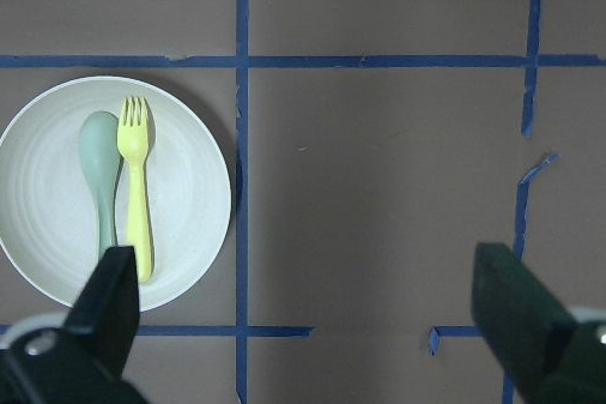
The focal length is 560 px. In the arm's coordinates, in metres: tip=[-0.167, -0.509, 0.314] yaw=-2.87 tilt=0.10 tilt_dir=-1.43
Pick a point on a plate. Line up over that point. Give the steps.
Plate: at (40, 198)
Where the gripper would land: (281, 130)
Offset right in the image ≈ -0.205 m
Offset up in the image ≈ -0.053 m
Image right, in the arm's axes = (cos(yaw), sin(yaw)) = (cos(-2.87), sin(-2.87)) = (-0.963, -0.268)
Image up, in the arm's axes = (-sin(yaw), cos(yaw)) = (0.268, -0.963)
Move = offset right × image right + offset up × image up = -0.205 × (-0.963, -0.268) + (-0.053) × (0.268, -0.963) = (0.183, 0.106) m
Target = tip + move = (-0.167, -0.509) + (0.183, 0.106) = (0.016, -0.403) m
Length of the move = √(0.183² + 0.106²) = 0.211 m
Lined up already (within 0.02 m)? 0.211 ≥ 0.02, so no
